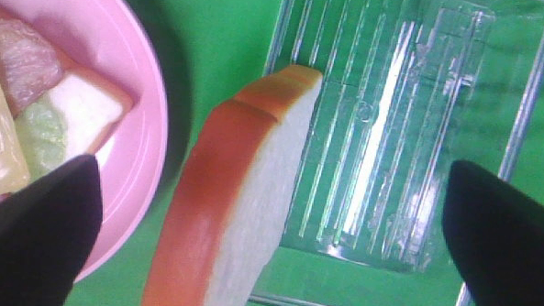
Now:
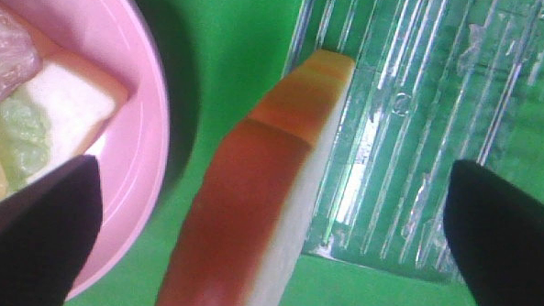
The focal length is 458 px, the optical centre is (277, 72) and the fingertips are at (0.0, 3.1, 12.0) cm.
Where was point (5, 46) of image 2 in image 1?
[34, 59]
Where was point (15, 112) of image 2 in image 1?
[38, 115]
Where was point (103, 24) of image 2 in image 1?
[113, 43]
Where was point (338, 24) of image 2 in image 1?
[308, 44]
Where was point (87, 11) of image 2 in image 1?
[101, 32]
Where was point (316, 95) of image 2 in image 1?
[284, 89]
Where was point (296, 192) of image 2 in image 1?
[267, 152]
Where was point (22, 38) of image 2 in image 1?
[49, 52]
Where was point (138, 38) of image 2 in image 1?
[143, 55]
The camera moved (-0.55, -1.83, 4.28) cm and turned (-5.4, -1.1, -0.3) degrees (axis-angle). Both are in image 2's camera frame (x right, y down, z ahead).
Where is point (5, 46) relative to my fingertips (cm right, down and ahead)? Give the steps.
Match in image 1: (34, 59)
Lens distortion: small
Corrected for the turn = (34, 59) rotated by (5.4, 1.1, 0.3) degrees = (44, 15)
Disparity in x = 44 - 5 = 39 px
Pixels from centre = 44 - 277 = -233 px
Depth = (focal length · move right - pixels from centre · move ahead) / disparity = (458 · (-0.55) - (-233) · 4.28) / 39 = (-251.9 - (-997.24)) / 39 = 745.34 / 39 = 19.1 cm
Right of the camera = (x - centre x) · depth / focal length = (5 - 277) · 19.1 / 458 = -11.3 cm
Down from the camera = (y - centre y) · depth / focal length = (46 - 72) · 19.1 / 458 = -1.1 cm
From the fingertips = (right, down, depth) - fingertips = (-11.3, -1.1, 19.1) - (0.0, 3.1, 12.0) = (-11.3, -4.2, 7.1) cm
Between the fingers? no
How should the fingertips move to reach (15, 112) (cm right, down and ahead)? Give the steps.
Match in image 1: (38, 115)
Lens distortion: small
Corrected for the turn = (38, 115) rotated by (5.4, 1.1, 0.3) degrees = (50, 70)
Disparity in y = 70 - 112 = -42 px
Pixels from centre = 70 - 72 = -2 px
Depth = (focal length · move down - pixels from centre · move ahead) / disparity = (458 · (-1.83) - (-2) · 4.28) / (-42) = (-838.14 - (-8.56)) / (-42) = -829.58 / (-42) = 19.8 cm
Right of the camera ≈ -11.2 cm
Down from the camera ≈ 1.7 cm
From the fingertips = (right, down, depth) - fingertips = (-11.2, 1.7, 19.8) - (0.0, 3.1, 12.0) = (-11.2, -1.4, 7.8) cm
Between the fingers? no
